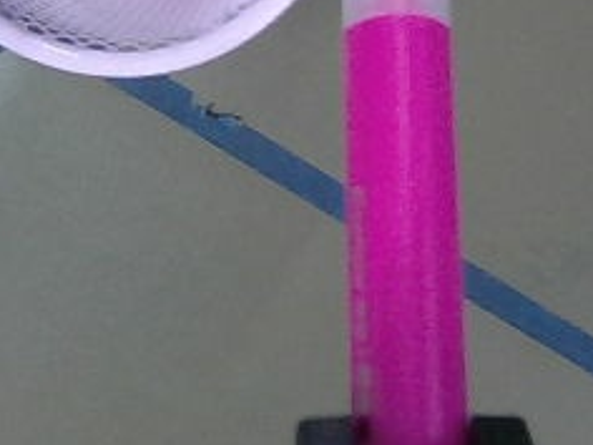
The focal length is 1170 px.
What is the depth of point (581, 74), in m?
0.328
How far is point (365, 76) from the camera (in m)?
0.167
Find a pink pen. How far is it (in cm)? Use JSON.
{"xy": [405, 265], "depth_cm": 15.6}
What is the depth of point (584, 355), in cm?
34.7
